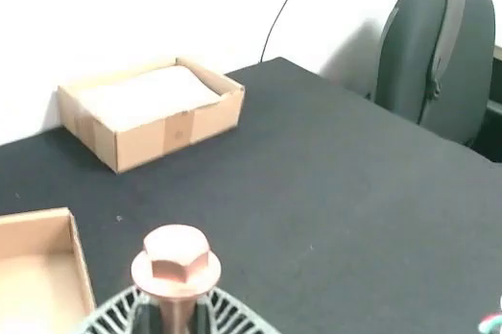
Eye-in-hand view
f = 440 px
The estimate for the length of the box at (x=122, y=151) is 0.21 m.
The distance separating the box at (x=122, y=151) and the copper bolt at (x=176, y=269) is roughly 0.37 m.
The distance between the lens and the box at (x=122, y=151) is 0.45 m.
